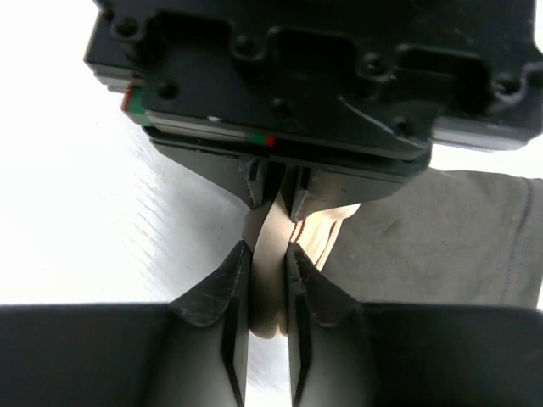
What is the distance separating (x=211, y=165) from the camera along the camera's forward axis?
83 mm

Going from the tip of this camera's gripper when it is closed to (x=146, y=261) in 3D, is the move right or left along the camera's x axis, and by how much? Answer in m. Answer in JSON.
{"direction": "left", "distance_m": 0.054}

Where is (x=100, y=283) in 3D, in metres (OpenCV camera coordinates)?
(-0.077, 0.037, 0.151)

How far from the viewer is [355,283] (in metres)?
0.179

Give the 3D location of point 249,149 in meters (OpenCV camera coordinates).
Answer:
(-0.004, -0.010, 0.066)

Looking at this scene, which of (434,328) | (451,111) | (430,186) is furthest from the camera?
(430,186)

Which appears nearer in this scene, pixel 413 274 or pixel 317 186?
pixel 317 186

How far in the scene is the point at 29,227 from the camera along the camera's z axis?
142mm

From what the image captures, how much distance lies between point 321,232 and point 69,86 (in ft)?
0.406

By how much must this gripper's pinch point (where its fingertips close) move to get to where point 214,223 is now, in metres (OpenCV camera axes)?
(-0.023, -0.009, 0.010)

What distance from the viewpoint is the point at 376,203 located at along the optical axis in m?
0.176

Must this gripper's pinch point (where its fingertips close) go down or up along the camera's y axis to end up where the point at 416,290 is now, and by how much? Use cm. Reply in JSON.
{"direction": "down", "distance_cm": 3.1}

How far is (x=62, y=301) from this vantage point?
14.8 cm

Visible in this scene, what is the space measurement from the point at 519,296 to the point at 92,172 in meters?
0.251

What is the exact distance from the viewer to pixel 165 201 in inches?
6.01

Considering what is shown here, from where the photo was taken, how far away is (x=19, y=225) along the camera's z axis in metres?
0.141

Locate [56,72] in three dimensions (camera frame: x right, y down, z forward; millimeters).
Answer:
(-88, -54, 137)

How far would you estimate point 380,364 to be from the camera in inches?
1.25

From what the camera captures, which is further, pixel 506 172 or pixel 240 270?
pixel 506 172

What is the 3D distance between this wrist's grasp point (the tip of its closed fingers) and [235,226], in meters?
0.019

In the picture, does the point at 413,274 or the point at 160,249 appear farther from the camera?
the point at 413,274

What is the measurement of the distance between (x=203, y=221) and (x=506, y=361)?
0.138 meters

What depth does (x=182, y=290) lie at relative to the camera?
15.9cm

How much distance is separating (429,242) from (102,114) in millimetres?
178

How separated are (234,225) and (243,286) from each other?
6.6 cm

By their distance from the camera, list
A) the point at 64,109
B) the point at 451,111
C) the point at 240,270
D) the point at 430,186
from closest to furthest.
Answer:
the point at 451,111, the point at 240,270, the point at 64,109, the point at 430,186

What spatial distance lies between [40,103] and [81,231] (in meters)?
0.056
